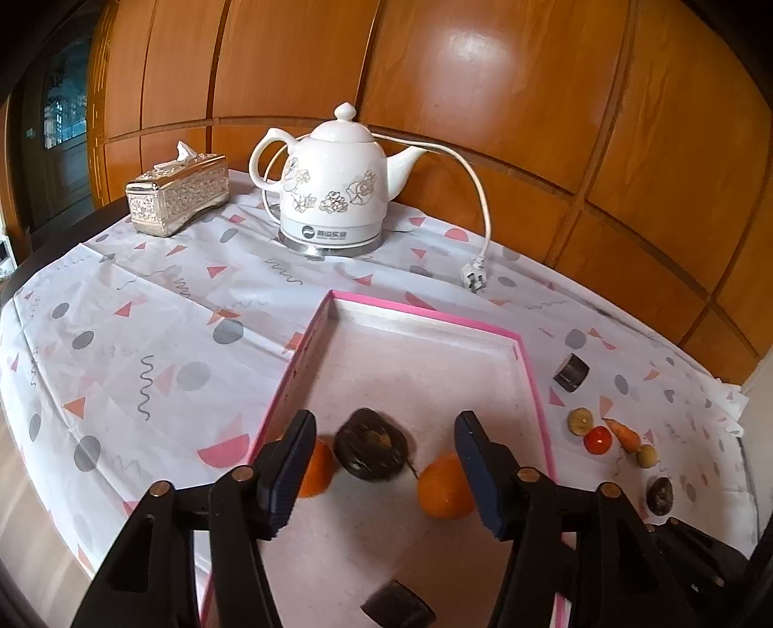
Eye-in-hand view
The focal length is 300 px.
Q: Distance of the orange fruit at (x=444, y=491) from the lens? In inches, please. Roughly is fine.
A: Around 6 inches
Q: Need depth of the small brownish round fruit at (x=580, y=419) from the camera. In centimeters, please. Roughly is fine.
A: Around 22 centimeters
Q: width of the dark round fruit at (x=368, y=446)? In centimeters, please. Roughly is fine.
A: Around 4 centimeters
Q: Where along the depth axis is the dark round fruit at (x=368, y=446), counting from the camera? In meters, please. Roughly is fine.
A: Around 0.16 meters
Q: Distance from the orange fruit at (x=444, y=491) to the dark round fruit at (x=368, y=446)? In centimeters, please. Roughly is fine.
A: Around 5 centimeters
